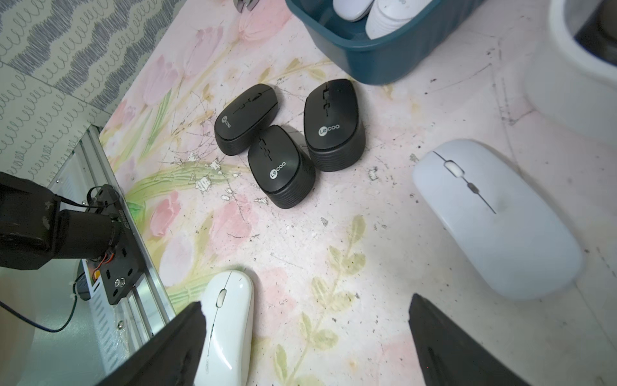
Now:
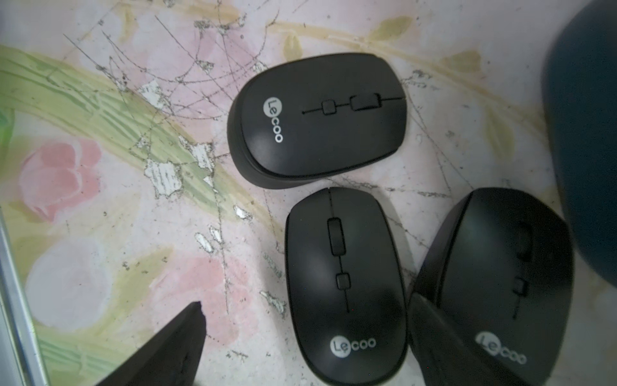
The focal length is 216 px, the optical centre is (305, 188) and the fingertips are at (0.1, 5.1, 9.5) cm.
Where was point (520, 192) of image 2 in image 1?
[327, 82]
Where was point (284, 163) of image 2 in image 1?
[232, 131]
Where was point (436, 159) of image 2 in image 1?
[299, 99]
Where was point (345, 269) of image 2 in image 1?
[267, 150]
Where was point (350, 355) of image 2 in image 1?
[277, 174]
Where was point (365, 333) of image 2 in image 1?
[280, 163]
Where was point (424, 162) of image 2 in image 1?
[295, 103]
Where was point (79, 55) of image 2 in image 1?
[164, 164]
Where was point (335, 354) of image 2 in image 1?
[272, 178]
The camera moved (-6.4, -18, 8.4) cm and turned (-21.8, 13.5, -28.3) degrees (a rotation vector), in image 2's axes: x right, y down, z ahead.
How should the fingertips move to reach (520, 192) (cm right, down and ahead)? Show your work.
Match in image 1: (327, 82)
Lens distortion: small, but non-square pixels can throw off triangulation
Depth ~ 10.7 cm
Right of the camera = (x - centre x) * depth / focal length = (520 - 305) * 10.7 / 216 = 10.7 cm
Down from the camera = (y - centre y) * depth / focal length = (192 - 188) * 10.7 / 216 = 0.2 cm
From the fingertips = (right, down, depth) - fingertips = (10.7, 0.2, 10.7) - (0.1, 5.1, 9.5) = (10.6, -4.9, 1.2) cm
Between the fingers? no
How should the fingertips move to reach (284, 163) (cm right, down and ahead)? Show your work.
Match in image 1: (232, 131)
Lens distortion: small
Corrected for the turn = (232, 131) rotated by (21.8, -13.5, 28.3) degrees = (220, -41)
Disparity in y = -41 - 163 = -204 px
Pixels from centre = -41 - 188 = -229 px
Depth = (focal length * move down - pixels from centre * move ahead) / disparity = (216 * (-18) - (-229) * 8.4) / (-204) = (-3888 - (-1923.6)) / (-204) = -1964.4 / (-204) = 9.6 cm
Right of the camera = (x - centre x) * depth / focal length = (284 - 305) * 9.6 / 216 = -0.9 cm
Down from the camera = (y - centre y) * depth / focal length = (163 - 188) * 9.6 / 216 = -1.1 cm
From the fingertips = (right, down, depth) - fingertips = (-0.9, -1.1, 9.6) - (0.1, 5.1, 9.5) = (-1.0, -6.2, 0.1) cm
Between the fingers? no
